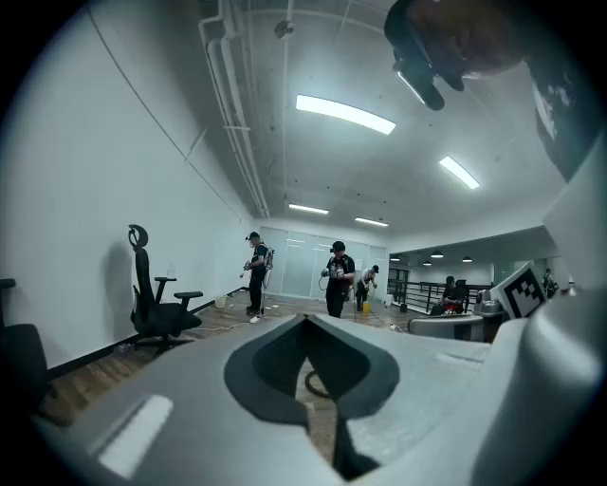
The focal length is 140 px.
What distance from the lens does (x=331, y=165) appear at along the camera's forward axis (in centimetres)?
337.9

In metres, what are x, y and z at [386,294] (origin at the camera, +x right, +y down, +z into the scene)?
(3.104, 1.920, 4.947)

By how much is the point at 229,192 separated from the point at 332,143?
245.2 cm

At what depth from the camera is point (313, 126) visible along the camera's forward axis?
229.8 centimetres

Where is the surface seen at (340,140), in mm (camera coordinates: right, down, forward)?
(723, -2167, 2543)

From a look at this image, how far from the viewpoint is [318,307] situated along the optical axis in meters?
3.908

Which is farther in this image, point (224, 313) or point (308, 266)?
point (308, 266)

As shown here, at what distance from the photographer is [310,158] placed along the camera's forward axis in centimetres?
325.1

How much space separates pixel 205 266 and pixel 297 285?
3.269 m

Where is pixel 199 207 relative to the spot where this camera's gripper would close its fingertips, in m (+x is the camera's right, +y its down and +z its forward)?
(-1.646, -0.636, 1.758)

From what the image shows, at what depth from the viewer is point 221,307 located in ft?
8.266

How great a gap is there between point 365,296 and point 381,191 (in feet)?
10.894

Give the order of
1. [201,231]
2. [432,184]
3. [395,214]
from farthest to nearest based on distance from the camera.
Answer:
[395,214], [432,184], [201,231]

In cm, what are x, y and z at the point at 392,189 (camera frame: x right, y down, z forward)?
(260.3, -169.2, 379.0)

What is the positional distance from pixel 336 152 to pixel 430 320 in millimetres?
3565

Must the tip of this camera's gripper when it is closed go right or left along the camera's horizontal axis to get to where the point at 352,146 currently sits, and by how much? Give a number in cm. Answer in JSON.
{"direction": "right", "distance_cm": 98.3}

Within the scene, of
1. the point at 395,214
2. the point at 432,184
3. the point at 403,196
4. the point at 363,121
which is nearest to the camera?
the point at 363,121

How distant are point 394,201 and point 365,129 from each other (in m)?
3.040

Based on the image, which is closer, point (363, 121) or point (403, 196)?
point (363, 121)

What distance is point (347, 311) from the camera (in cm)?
364.9

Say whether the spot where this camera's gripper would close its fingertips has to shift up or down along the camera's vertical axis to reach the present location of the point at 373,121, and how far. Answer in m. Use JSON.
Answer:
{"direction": "up", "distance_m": 1.563}

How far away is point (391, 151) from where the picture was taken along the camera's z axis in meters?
2.491

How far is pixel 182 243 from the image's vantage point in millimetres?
1607

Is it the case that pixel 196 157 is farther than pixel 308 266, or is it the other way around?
pixel 308 266

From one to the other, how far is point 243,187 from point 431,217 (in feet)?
18.644

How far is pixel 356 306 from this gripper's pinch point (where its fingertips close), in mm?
4866

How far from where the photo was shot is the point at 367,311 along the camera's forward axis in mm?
3718
